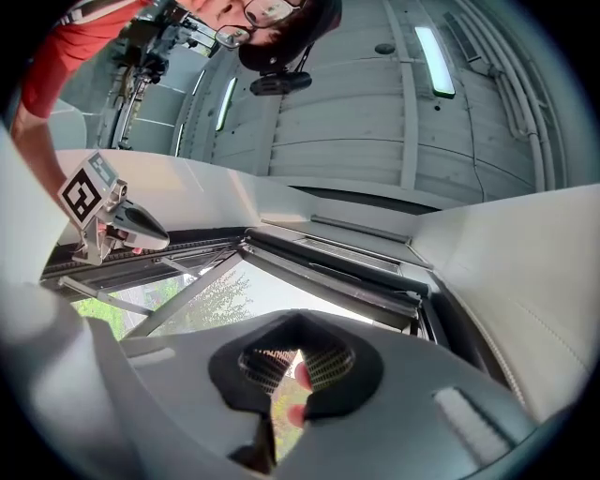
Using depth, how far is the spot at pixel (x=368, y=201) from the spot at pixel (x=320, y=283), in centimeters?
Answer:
96.5
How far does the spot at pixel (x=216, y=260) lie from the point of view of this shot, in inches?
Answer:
20.5
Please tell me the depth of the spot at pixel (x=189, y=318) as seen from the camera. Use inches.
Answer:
14.2
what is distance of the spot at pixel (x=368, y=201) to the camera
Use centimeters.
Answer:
109.3
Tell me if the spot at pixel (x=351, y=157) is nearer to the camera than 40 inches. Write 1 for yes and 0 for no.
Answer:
0
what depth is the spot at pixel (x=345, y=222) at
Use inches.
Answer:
41.6
